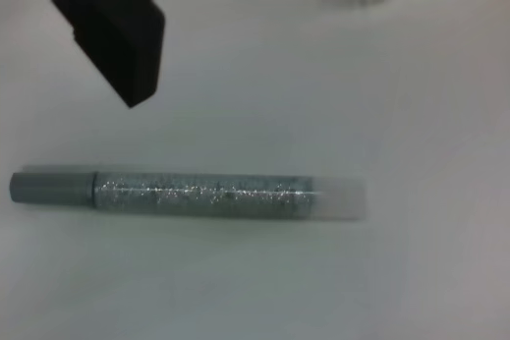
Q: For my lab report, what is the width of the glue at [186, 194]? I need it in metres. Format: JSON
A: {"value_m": 0.016}
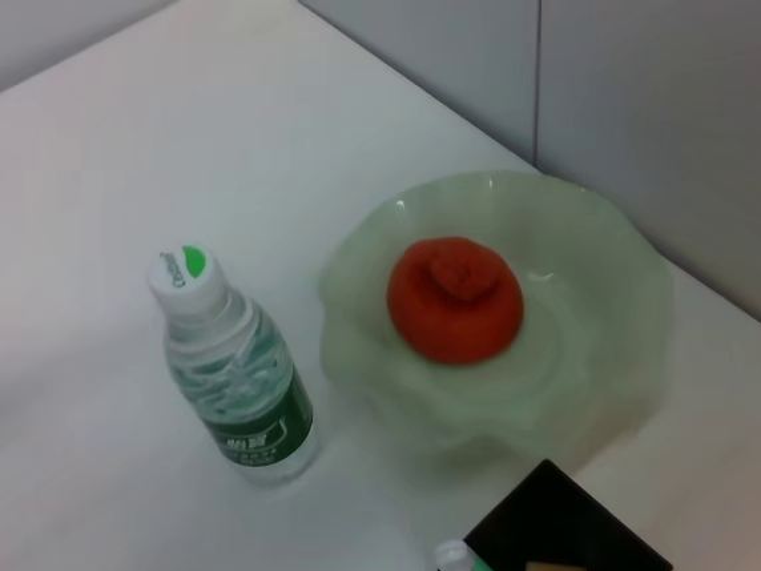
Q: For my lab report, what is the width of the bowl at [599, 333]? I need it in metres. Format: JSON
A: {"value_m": 0.219}
